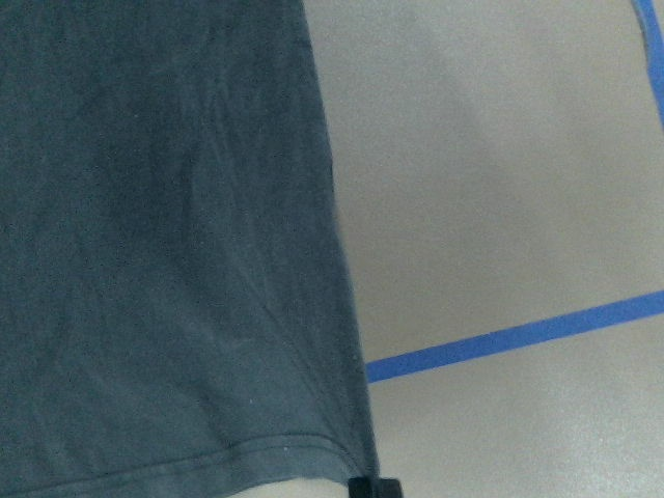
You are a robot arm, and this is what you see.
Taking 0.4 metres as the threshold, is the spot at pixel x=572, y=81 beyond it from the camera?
no
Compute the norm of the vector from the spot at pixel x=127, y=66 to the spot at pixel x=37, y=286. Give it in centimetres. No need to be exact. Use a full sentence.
distance from the spot at pixel x=127, y=66 to the spot at pixel x=37, y=286 is roughly 12 centimetres
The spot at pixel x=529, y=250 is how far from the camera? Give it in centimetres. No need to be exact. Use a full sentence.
The spot at pixel x=529, y=250 appears at a camera distance of 22 centimetres.
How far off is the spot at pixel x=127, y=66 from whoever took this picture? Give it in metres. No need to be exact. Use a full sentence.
Relative to the camera, the spot at pixel x=127, y=66 sits at a depth of 0.24 metres.
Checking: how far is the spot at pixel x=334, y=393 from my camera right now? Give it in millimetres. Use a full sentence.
The spot at pixel x=334, y=393 lies at roughly 214 millimetres from the camera.
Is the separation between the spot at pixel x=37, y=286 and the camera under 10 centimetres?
no
